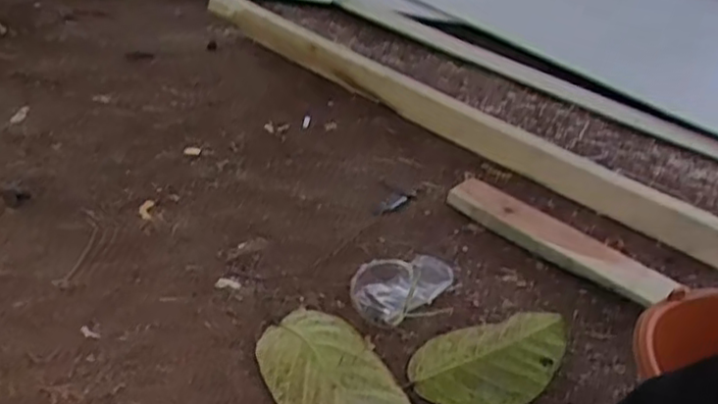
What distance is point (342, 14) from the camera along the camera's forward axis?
5.430 ft

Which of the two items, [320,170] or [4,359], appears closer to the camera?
[4,359]

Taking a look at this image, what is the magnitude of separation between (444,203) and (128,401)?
0.547m

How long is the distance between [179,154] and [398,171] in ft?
1.140

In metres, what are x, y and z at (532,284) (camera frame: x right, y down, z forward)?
(0.232, 0.111, 0.914)

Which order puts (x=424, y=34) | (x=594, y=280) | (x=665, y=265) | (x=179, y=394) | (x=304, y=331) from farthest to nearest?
(x=424, y=34)
(x=665, y=265)
(x=594, y=280)
(x=304, y=331)
(x=179, y=394)

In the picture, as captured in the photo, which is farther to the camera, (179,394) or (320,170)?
(320,170)

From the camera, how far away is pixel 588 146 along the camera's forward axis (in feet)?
4.378

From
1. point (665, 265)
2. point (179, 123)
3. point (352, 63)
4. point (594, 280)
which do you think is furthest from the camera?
point (352, 63)

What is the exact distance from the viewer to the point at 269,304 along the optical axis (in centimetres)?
80.6

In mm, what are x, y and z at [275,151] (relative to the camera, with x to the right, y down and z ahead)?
(-137, -83, 1115)

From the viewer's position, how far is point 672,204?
3.476ft

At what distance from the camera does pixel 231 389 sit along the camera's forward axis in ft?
2.278

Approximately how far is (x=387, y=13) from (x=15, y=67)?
781 mm

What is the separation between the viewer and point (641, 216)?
104.9cm

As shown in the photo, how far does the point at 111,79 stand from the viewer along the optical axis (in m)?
1.190

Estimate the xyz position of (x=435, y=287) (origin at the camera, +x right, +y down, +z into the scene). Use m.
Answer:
(0.096, 0.109, 0.861)

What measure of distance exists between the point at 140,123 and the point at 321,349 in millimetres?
569

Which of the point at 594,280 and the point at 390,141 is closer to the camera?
the point at 594,280

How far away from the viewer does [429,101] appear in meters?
1.193

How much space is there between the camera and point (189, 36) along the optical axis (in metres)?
1.401

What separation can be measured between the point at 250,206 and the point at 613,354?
0.512 m

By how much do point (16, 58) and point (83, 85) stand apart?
0.686 ft
